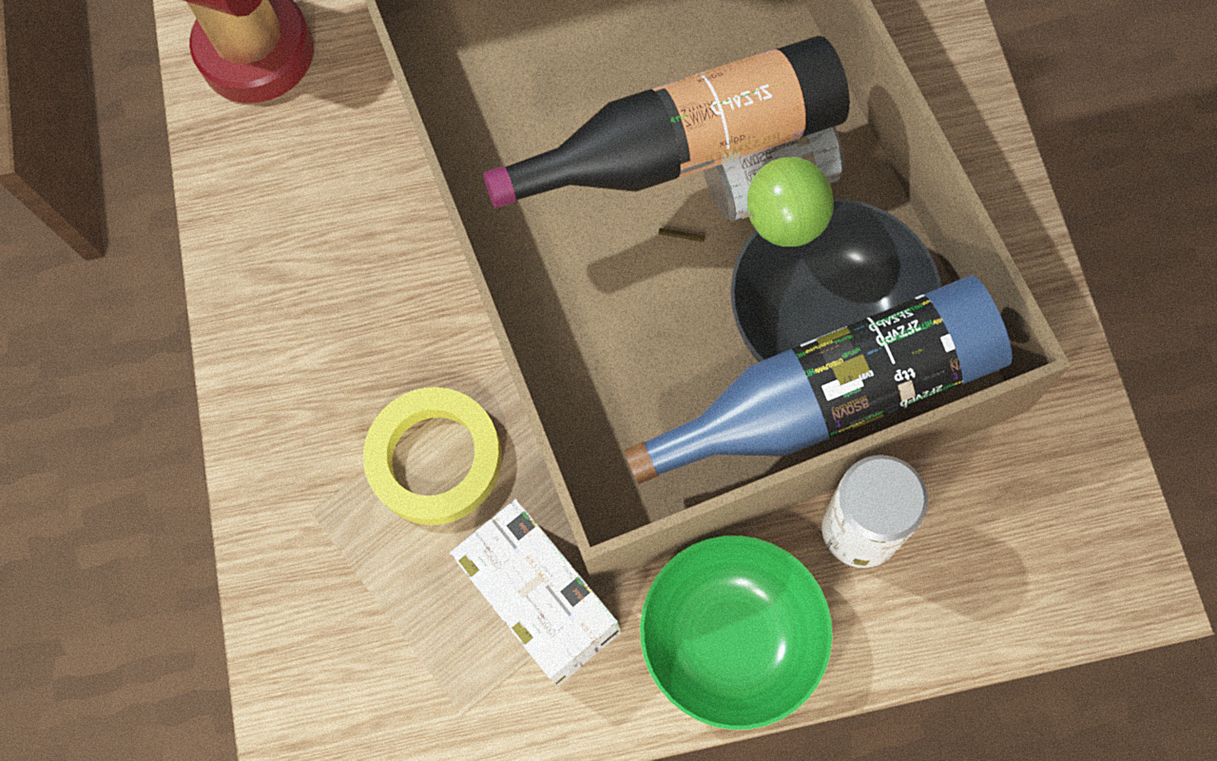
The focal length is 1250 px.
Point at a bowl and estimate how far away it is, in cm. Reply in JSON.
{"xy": [736, 633], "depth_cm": 102.3}
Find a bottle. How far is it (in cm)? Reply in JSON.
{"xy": [690, 125], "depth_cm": 99.7}
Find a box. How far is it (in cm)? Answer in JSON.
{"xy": [536, 592], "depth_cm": 96.8}
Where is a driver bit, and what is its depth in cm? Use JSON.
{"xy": [682, 235], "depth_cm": 112.9}
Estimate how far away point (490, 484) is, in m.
1.057
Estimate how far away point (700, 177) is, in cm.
115.2
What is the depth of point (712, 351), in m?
1.099
